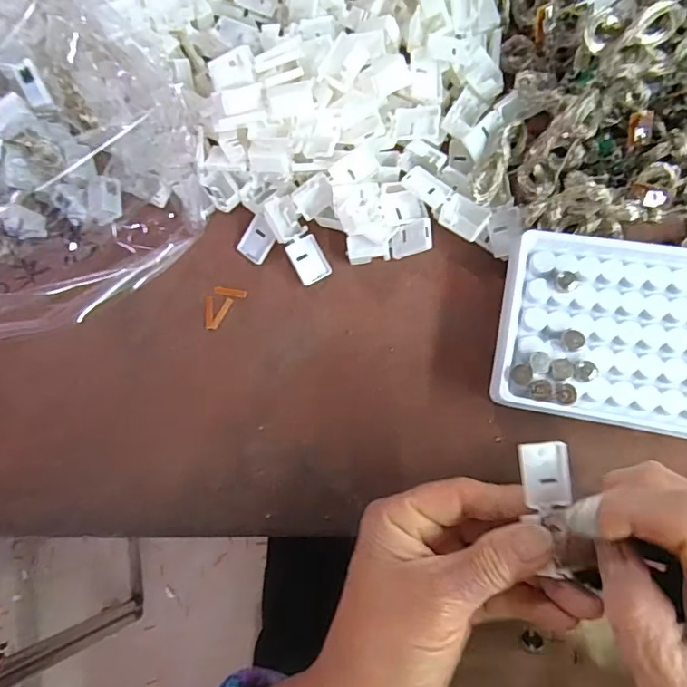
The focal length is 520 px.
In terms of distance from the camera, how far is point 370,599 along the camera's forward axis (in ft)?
0.73

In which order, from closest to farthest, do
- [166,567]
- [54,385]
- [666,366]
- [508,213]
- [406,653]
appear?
[406,653] < [666,366] < [508,213] < [54,385] < [166,567]

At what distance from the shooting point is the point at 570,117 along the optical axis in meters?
0.28

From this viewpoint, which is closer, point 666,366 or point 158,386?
point 666,366

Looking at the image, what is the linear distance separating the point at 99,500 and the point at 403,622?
0.689ft

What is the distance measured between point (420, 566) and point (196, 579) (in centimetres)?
92.2

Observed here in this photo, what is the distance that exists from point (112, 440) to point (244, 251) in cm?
14.8

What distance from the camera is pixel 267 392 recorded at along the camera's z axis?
324 mm

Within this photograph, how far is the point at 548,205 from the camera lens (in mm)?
286

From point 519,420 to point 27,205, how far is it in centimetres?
34.7

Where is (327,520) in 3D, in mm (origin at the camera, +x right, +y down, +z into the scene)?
(-9, 104, 302)

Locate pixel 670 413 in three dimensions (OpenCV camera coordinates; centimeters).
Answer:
(16.3, 3.5, 25.8)

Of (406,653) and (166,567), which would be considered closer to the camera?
(406,653)

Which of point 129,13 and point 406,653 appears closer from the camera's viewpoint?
point 406,653

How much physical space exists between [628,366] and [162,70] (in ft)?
1.06

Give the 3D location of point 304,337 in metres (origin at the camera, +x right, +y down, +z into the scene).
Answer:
(-0.025, -0.004, 0.327)

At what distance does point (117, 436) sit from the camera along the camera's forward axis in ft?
1.08

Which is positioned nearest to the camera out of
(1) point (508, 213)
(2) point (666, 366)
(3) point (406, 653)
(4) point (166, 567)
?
(3) point (406, 653)

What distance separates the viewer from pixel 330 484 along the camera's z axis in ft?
1.00

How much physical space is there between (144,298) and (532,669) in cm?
32.2

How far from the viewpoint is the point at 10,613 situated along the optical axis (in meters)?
1.04

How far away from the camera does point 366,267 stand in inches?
12.88

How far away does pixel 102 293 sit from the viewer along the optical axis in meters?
0.31
